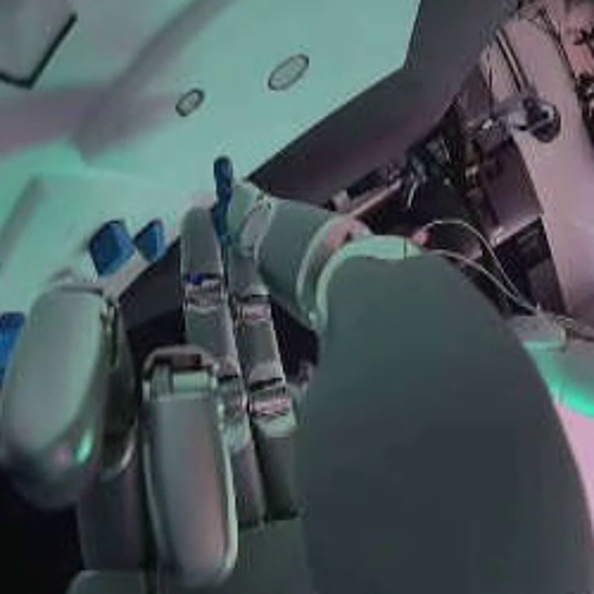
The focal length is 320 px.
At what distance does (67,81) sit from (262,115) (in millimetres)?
110

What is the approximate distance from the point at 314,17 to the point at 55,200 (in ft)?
0.41

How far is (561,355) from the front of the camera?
0.36 meters

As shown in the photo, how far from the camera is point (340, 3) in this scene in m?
0.12

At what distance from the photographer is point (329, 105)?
215mm

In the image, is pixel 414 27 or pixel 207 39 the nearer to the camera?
pixel 207 39

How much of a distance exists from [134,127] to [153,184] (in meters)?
0.05

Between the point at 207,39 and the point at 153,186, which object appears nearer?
the point at 207,39

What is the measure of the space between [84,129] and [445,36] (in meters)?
0.25

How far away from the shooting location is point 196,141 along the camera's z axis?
0.15m

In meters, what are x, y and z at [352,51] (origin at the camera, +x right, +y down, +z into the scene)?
(0.030, -0.112, 0.161)

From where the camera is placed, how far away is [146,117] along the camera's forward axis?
0.358 feet

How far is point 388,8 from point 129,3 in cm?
12.8

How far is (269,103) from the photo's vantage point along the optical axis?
16.1 cm

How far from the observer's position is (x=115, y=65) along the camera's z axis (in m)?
0.08

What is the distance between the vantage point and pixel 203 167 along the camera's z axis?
0.602ft

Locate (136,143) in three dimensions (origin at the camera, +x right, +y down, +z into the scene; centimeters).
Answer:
(-6.7, -5.2, 11.9)

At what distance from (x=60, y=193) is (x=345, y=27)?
142 millimetres

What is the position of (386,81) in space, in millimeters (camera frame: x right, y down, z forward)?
(70, -141, 233)

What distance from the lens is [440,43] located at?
0.22 m
